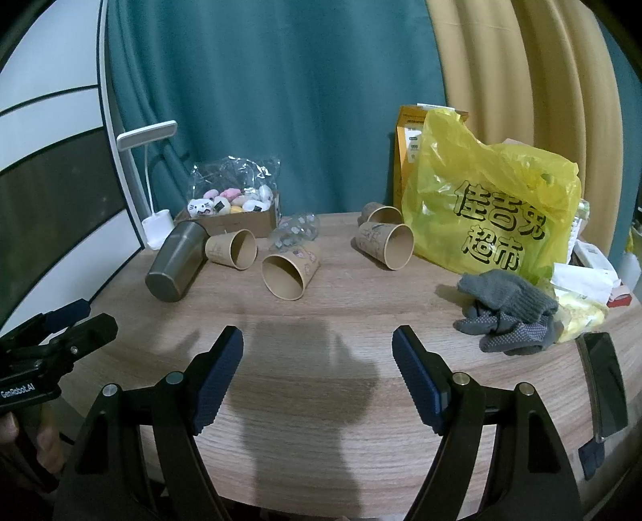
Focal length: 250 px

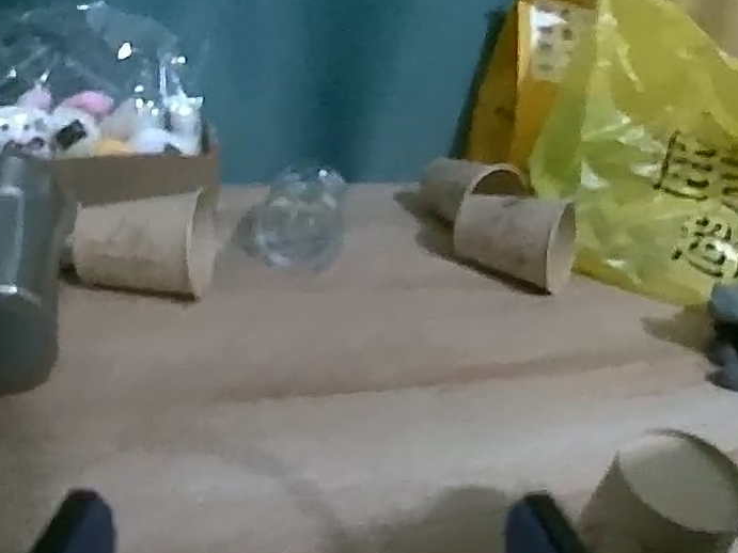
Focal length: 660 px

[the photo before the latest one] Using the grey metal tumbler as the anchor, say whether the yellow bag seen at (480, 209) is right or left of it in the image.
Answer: Right.
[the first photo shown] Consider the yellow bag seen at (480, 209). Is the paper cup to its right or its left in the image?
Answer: Left.
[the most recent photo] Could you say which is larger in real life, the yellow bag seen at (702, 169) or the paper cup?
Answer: The yellow bag.
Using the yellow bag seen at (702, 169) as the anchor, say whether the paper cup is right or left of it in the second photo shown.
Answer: Left.
